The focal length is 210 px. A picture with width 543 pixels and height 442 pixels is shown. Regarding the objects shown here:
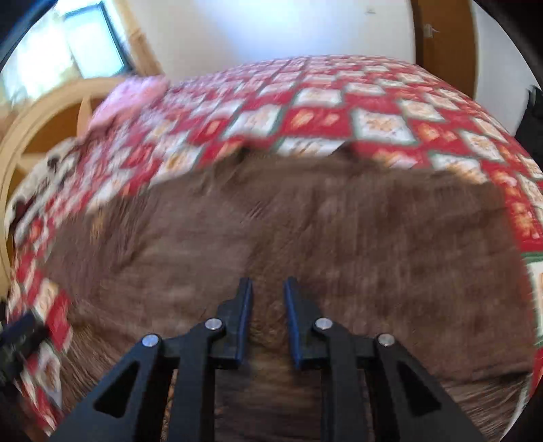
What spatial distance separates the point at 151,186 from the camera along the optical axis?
190 mm

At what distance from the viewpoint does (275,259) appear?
4.54 inches

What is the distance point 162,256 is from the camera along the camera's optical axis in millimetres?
132

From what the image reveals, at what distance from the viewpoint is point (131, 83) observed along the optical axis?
582mm

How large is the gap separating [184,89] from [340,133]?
624 mm

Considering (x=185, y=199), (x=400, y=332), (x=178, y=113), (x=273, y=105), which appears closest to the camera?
(x=400, y=332)

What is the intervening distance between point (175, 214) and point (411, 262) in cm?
16.5

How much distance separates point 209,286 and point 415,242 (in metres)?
0.122

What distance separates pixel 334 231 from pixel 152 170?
0.215 metres

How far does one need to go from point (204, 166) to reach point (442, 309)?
0.213 m

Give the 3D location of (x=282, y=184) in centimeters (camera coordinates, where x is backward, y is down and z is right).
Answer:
(-14.8, -3.8, 1.1)

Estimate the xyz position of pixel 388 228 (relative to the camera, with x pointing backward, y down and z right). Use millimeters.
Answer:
(-112, -5, 71)

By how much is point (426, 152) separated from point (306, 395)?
213 mm

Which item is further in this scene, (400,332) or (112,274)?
(112,274)

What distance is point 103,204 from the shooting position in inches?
8.01

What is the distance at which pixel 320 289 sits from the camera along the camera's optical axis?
101 millimetres

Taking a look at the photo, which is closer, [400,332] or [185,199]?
[400,332]

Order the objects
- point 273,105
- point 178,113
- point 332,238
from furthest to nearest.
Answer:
point 178,113, point 273,105, point 332,238

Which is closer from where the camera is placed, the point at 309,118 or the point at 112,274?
the point at 112,274

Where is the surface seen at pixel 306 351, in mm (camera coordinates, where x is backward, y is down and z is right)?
(-68, 41, 14)

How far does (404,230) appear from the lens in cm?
10.9

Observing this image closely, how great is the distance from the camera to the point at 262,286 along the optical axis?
0.355 feet

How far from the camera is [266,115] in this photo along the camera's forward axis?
23.5 cm
